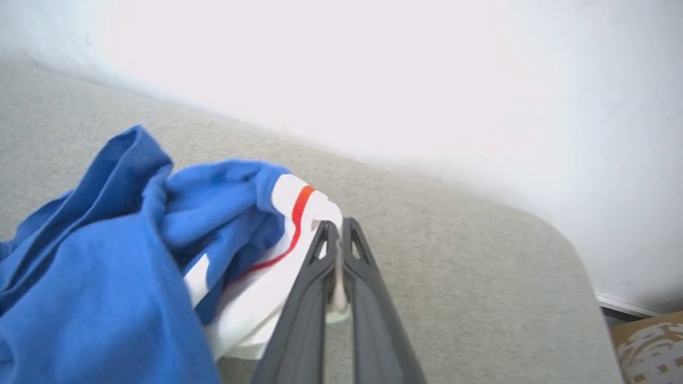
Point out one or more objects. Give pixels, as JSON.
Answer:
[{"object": "box", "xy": [648, 346]}]

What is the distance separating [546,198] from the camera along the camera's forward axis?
408 millimetres

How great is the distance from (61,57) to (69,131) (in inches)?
12.92

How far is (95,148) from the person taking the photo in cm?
26.5

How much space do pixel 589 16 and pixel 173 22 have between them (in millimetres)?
479

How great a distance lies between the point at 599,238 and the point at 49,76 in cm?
88.5

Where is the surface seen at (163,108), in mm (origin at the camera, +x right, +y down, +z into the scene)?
(-225, -105, 334)

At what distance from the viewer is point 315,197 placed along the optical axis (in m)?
0.119

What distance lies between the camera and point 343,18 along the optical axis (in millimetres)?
295

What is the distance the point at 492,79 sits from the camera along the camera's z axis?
0.988 ft

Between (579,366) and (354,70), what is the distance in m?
0.386

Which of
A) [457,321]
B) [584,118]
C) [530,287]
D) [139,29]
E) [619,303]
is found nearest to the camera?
[457,321]

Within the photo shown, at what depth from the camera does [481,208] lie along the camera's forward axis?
1.056 ft

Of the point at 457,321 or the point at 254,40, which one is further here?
the point at 254,40

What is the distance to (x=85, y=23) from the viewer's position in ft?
1.265

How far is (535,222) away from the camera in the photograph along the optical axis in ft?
1.098

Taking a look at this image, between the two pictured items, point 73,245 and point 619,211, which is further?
point 619,211

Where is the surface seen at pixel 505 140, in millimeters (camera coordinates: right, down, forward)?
(224, -68, 354)
